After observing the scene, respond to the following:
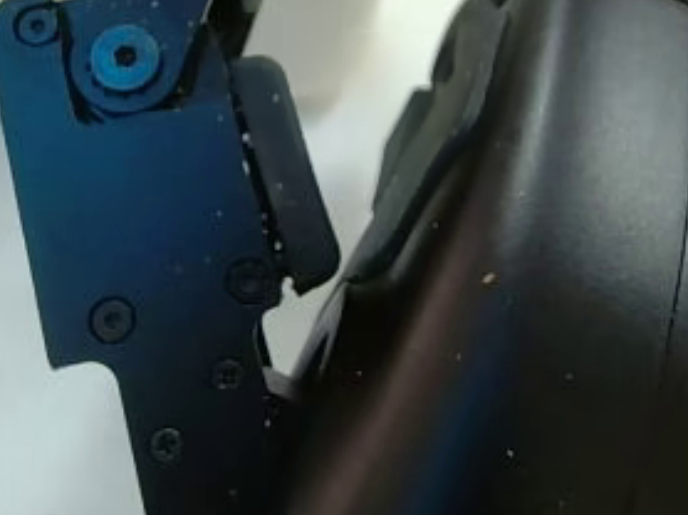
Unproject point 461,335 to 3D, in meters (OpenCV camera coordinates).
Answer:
(0.009, 0.006, 0.059)

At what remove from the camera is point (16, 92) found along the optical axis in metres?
0.070

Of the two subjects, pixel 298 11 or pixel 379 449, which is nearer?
pixel 379 449

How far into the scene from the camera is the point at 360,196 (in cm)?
23.2

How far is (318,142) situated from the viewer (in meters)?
0.241

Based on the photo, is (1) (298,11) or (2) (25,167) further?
(1) (298,11)

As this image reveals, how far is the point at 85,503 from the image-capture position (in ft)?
0.562

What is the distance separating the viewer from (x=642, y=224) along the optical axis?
62 millimetres

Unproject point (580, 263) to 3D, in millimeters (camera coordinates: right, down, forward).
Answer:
(18, 0, 60)

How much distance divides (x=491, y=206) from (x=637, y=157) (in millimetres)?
14

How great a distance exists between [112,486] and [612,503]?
0.141 metres

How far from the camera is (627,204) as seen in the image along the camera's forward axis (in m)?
0.062

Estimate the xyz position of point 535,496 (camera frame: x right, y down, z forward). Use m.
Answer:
(0.013, 0.017, 0.056)

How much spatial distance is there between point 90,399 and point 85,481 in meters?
0.019

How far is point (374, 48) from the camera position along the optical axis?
27.2 centimetres

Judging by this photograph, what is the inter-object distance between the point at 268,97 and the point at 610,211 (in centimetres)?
3.6

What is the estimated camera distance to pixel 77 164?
70 mm

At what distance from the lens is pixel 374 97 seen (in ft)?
0.841

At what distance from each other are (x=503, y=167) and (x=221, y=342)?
31mm

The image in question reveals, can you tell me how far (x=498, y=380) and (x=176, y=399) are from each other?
0.031 meters
